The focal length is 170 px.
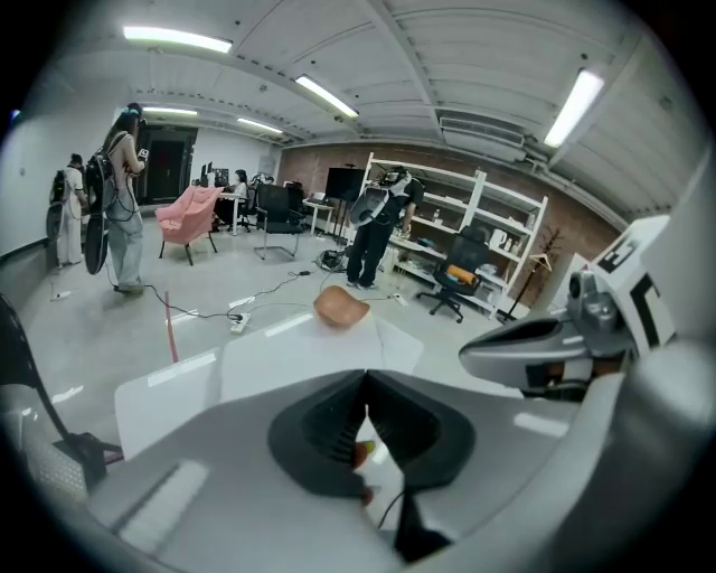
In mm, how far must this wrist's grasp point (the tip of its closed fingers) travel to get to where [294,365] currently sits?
461

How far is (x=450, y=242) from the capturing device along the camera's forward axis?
283.9cm

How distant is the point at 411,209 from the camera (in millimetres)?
1624

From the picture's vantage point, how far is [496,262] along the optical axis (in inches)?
97.16

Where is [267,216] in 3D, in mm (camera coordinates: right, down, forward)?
(-1299, -940, 2009)

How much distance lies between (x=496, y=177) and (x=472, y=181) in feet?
2.687

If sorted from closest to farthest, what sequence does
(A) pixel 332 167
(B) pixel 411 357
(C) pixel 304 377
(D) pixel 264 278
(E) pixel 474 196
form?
(C) pixel 304 377 → (B) pixel 411 357 → (D) pixel 264 278 → (E) pixel 474 196 → (A) pixel 332 167

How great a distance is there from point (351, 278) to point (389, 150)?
3143mm

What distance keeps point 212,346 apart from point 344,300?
2.915 ft

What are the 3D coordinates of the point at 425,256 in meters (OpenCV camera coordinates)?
(1.216, -0.570, 3.178)

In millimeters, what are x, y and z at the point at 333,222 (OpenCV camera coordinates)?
(-768, -1638, 4136)

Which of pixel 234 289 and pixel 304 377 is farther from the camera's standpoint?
pixel 234 289

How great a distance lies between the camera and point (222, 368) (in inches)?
14.34

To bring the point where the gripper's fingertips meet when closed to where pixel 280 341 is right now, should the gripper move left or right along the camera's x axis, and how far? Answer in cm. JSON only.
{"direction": "left", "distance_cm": 29.4}

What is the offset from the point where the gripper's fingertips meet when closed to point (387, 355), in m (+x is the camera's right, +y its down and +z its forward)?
(0.083, 0.213, 0.503)

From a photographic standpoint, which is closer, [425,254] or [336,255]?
[336,255]

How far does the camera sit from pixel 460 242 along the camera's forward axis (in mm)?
2071

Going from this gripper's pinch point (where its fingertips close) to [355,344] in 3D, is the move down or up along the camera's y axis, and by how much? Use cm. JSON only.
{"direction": "down", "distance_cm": 17.1}

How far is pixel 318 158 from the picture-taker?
4127mm

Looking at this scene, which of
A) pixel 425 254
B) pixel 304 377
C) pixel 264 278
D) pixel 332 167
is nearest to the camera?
pixel 304 377

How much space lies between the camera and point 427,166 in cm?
276.6

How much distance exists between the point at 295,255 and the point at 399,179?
1788 millimetres

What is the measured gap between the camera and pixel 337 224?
13.216ft

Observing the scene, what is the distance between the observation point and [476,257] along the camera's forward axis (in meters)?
1.961

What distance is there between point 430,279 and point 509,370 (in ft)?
9.036

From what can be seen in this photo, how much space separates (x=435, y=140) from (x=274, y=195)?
303.9 centimetres
